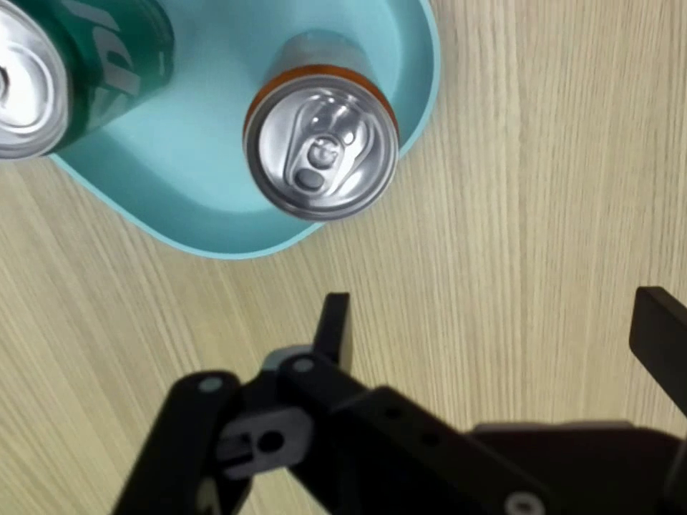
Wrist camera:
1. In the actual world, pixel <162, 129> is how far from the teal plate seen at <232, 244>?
71 millimetres
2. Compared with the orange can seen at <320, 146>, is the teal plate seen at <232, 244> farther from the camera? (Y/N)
Y
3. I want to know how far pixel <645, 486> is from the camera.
77 millimetres
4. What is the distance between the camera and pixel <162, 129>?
289 millimetres
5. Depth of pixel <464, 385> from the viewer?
384 millimetres
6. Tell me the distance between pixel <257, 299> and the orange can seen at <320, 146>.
180 millimetres
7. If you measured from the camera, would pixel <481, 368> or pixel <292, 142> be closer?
pixel <292, 142>
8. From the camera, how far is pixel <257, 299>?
344 millimetres
